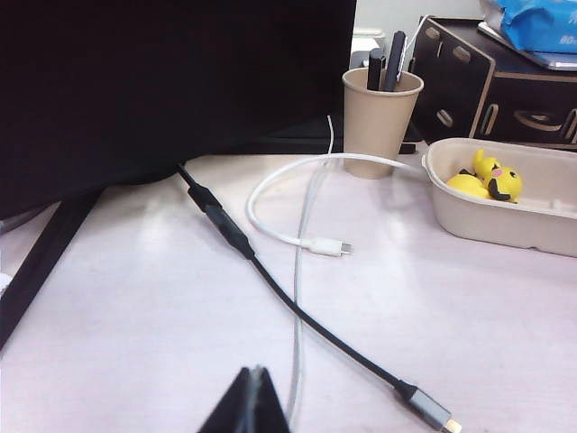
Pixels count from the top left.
Does the yellow blob sit on the left-hand side of the gripper in this picture?
Options: No | Yes
No
Does the yellow black-eared critter sit on the left-hand side of the gripper in this picture?
Options: Yes | No
No
Does the beige pen cup sit on the left-hand side of the gripper in this picture?
Options: Yes | No
No
The beige pen cup: still ahead of the fingertips after they advance 500 mm in the direction they face?
Options: No | Yes
No
